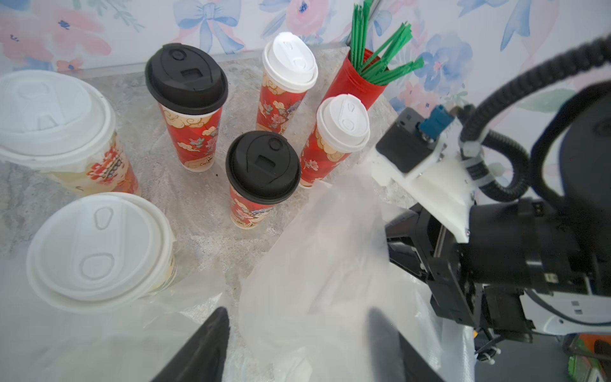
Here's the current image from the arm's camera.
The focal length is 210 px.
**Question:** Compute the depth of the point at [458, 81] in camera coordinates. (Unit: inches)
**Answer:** 22.9 inches

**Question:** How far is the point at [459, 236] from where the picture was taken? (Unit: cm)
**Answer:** 15.3 centimetres

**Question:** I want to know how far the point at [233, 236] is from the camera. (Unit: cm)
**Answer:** 37.0 centimetres

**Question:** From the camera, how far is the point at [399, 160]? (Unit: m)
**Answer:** 0.150 metres

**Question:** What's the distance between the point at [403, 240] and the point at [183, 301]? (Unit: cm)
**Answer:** 30.9 centimetres

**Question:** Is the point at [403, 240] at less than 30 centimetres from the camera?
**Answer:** yes

